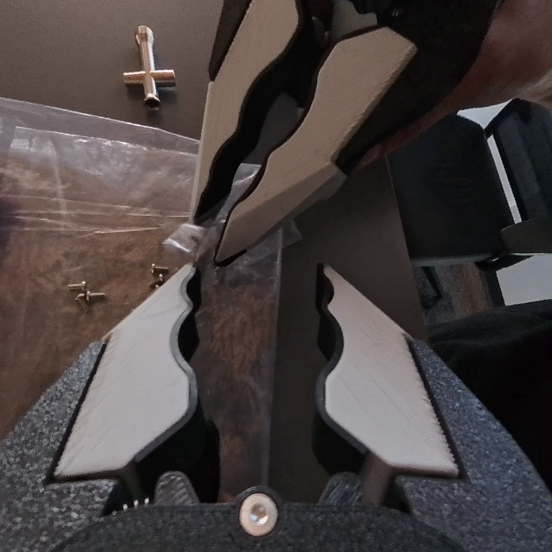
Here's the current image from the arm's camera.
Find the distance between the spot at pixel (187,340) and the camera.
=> Maybe 9.9 cm.
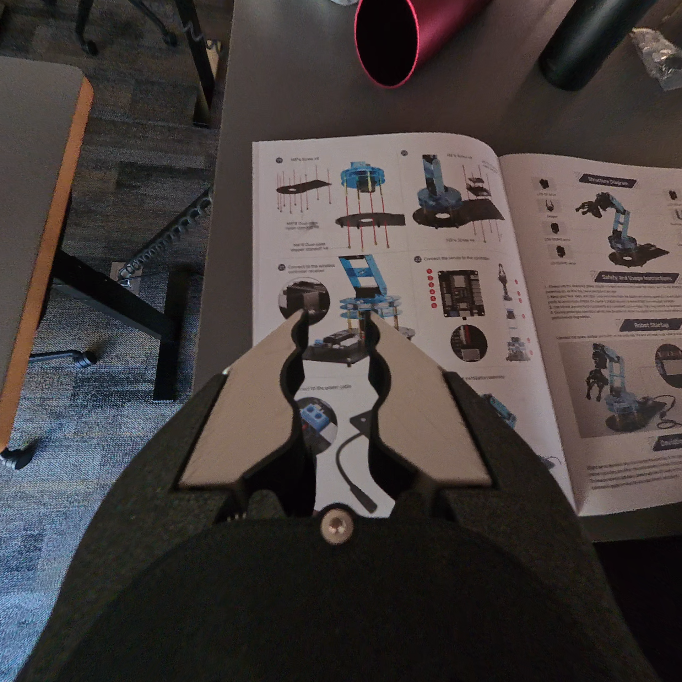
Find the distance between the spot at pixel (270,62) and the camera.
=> Maybe 24.2 cm.
